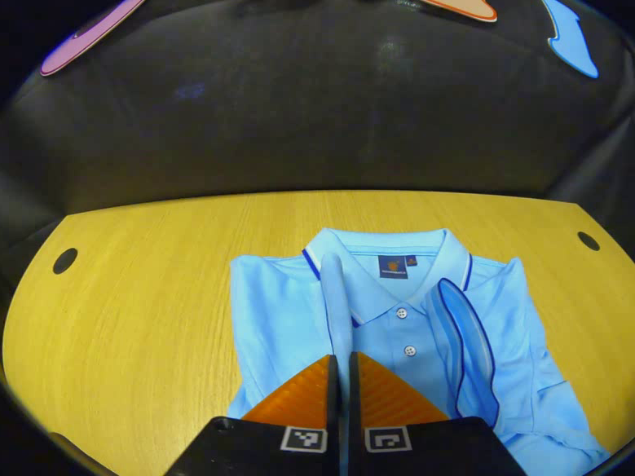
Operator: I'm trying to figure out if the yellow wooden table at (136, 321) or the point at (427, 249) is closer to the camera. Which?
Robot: the yellow wooden table at (136, 321)
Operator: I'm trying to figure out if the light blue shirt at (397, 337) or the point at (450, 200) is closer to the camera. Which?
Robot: the light blue shirt at (397, 337)
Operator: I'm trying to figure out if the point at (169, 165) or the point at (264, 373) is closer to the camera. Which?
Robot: the point at (264, 373)
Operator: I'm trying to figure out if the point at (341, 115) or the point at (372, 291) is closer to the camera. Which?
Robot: the point at (372, 291)
